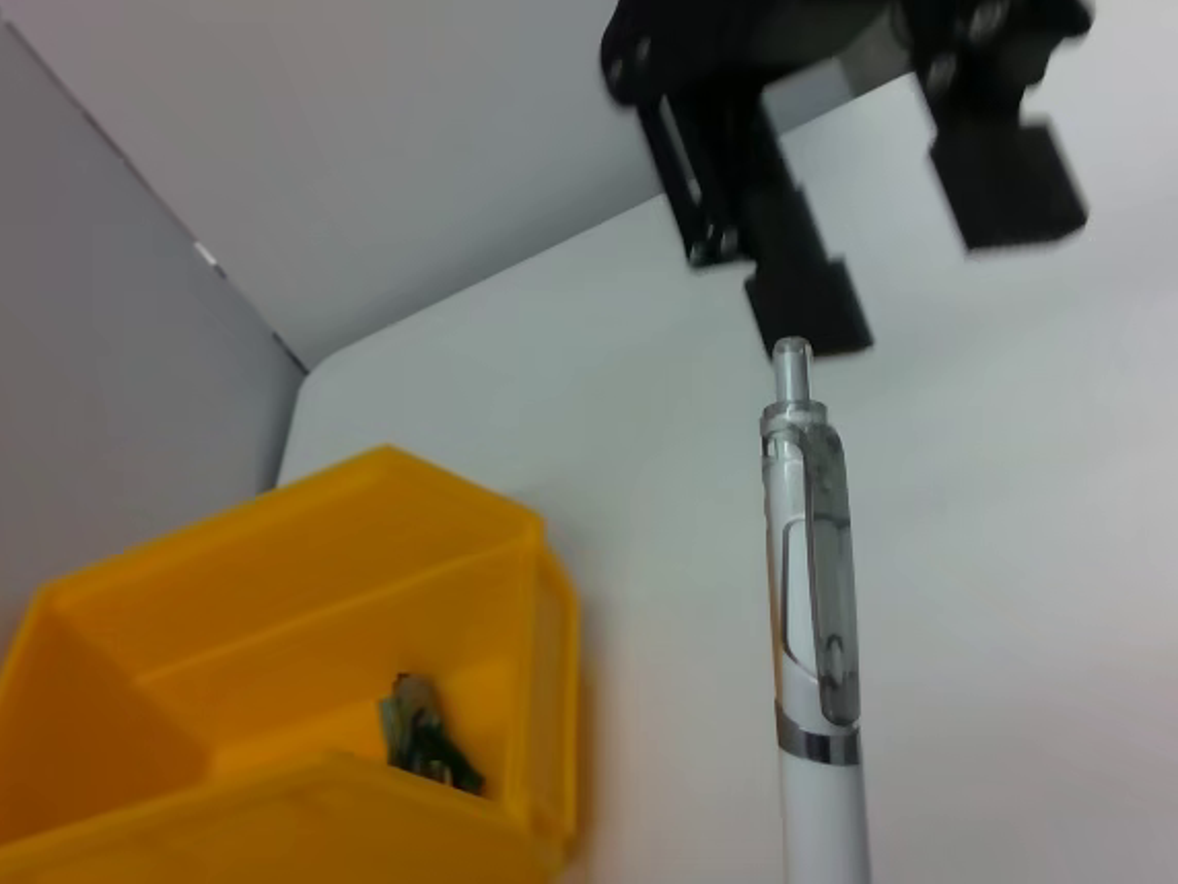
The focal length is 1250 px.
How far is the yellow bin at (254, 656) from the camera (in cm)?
51.0
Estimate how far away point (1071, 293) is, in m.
0.52
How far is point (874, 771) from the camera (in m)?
0.42
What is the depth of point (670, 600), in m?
0.52
